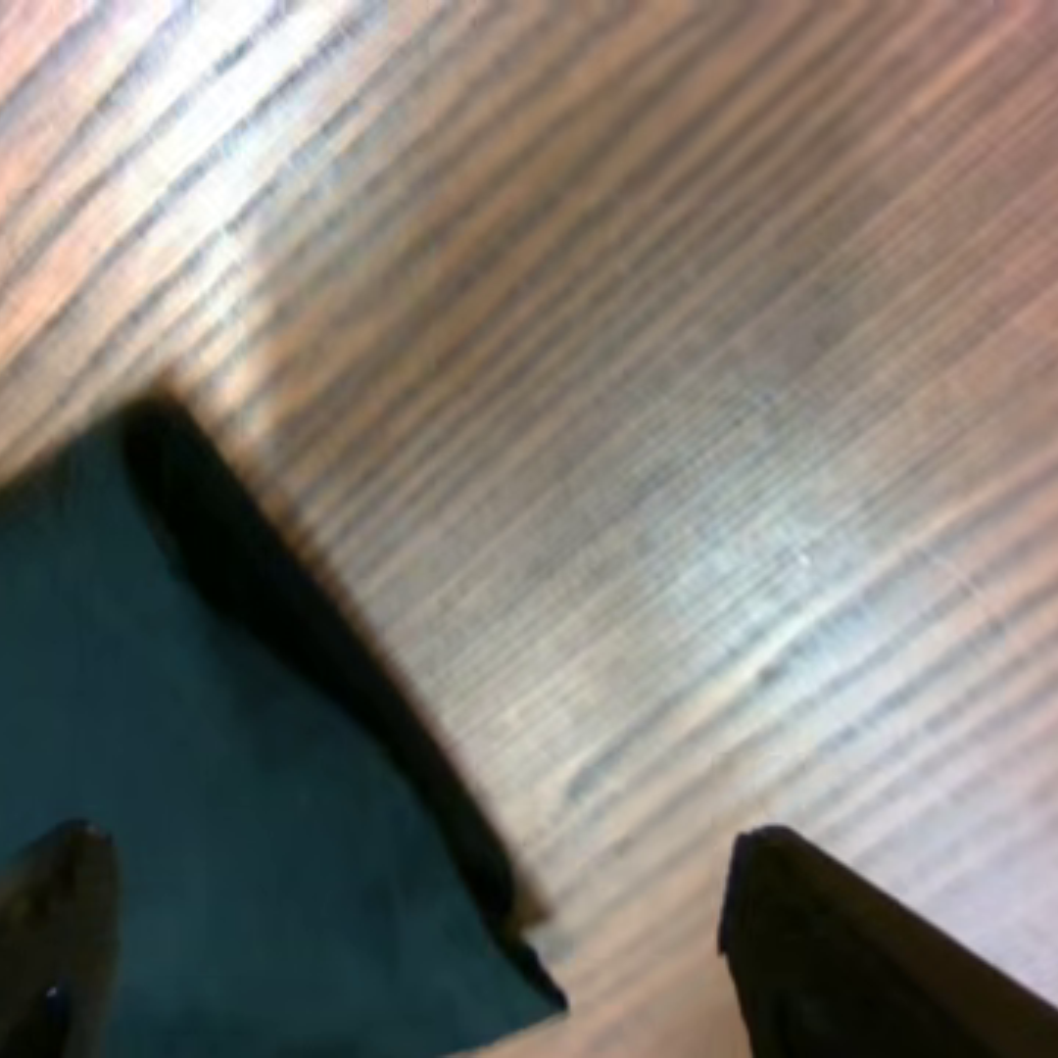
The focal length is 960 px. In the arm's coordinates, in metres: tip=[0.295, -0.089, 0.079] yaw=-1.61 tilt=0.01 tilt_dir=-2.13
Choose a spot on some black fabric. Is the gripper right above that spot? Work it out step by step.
Black fabric: at (13, 689)
Going straight down, the gripper lands at: (418, 514)
Offset right in the picture ≈ -0.082 m
Offset up in the picture ≈ -0.040 m
Picture right, in the arm's axes = (cos(yaw), sin(yaw)) = (cos(-1.61), sin(-1.61)) = (-0.039, -0.999)
Picture up, in the arm's axes = (-sin(yaw), cos(yaw)) = (0.999, -0.039)
Move = offset right × picture right + offset up × picture up = -0.082 × (-0.039, -0.999) + (-0.040) × (0.999, -0.039) = (-0.037, 0.083) m
New position = tip + move = (0.295, -0.089) + (-0.037, 0.083) = (0.258, -0.006) m
Distance to move = √((-0.037)² + 0.083²) = 0.091 m
Lined up (within 0.02 m)? 0.091 ≥ 0.02, so no
